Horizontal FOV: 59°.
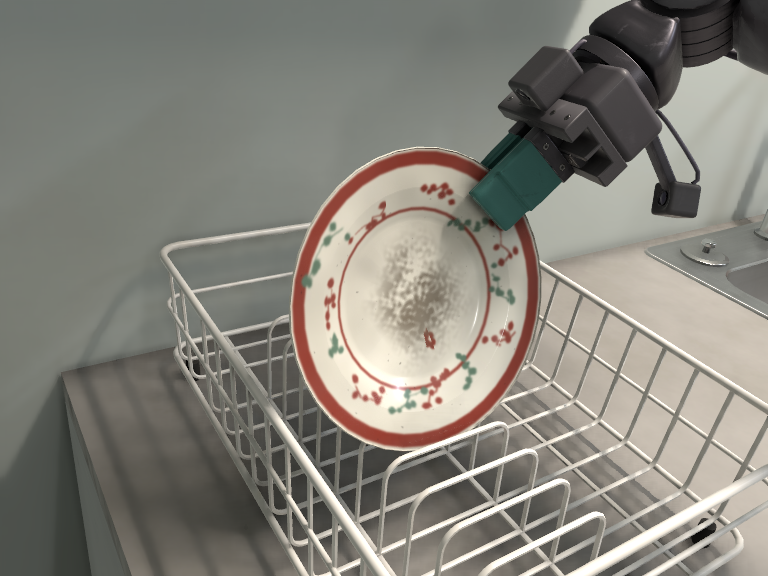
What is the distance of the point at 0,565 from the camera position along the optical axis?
2.251ft

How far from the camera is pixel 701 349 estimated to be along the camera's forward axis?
77.7cm

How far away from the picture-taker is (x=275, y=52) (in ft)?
1.93

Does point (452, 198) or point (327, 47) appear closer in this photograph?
point (452, 198)

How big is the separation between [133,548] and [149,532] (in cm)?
1.6

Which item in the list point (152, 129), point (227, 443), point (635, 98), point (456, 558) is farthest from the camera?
point (152, 129)

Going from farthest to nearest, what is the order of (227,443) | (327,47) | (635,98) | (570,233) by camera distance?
(570,233) → (327,47) → (227,443) → (635,98)

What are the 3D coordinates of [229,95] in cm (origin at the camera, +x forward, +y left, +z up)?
(58.5, 13.2, 16.5)

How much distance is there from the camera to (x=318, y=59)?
24.14 inches

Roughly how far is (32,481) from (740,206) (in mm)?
1110

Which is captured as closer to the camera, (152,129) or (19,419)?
(152,129)

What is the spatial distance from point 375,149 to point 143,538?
1.362 feet

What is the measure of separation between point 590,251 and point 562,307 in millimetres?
187

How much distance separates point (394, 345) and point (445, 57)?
35.9cm

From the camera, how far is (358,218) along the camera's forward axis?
42.0 centimetres

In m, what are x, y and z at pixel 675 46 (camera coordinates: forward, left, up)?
(0.427, -0.183, 0.151)

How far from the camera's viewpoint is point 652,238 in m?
1.05

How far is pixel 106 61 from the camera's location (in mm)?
521

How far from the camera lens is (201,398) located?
0.57 m

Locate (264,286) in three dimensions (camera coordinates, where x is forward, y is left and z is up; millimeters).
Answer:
(699, 123, 2)

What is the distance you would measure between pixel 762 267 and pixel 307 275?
87.2 centimetres

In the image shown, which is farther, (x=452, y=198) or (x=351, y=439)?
(x=351, y=439)

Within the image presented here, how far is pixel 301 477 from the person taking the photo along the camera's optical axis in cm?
53.9
